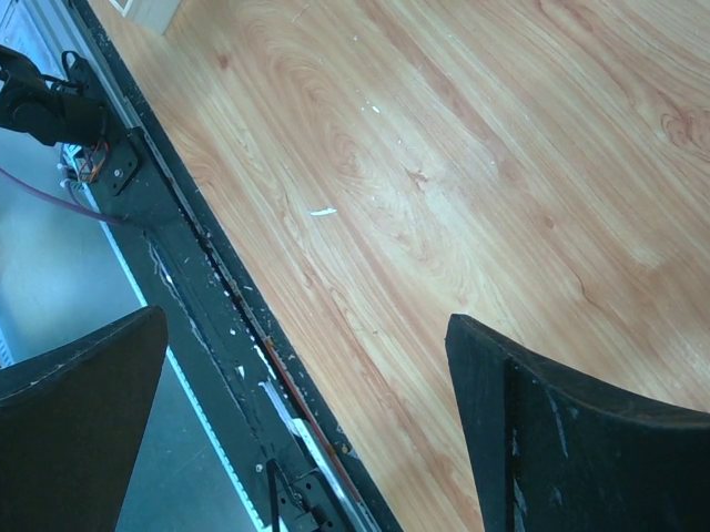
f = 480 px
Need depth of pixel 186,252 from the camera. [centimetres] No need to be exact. ~55 centimetres
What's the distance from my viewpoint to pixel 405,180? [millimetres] ~418 millimetres
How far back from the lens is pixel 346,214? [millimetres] ~447 millimetres
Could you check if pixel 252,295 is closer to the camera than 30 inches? Yes
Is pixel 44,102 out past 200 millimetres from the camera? Yes
